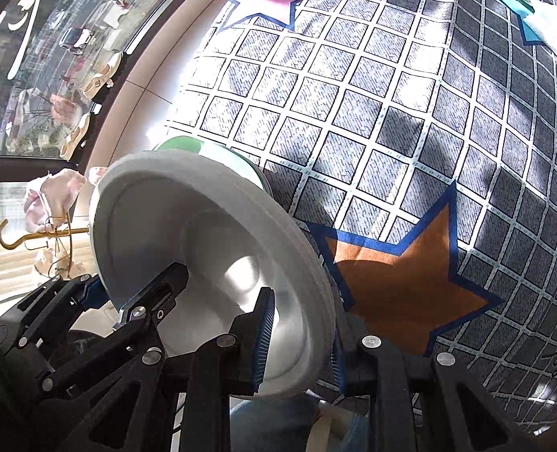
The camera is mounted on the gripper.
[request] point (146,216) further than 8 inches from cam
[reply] No.
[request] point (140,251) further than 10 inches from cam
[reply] No.
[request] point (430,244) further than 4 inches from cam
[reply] Yes.
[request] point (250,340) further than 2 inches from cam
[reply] Yes.
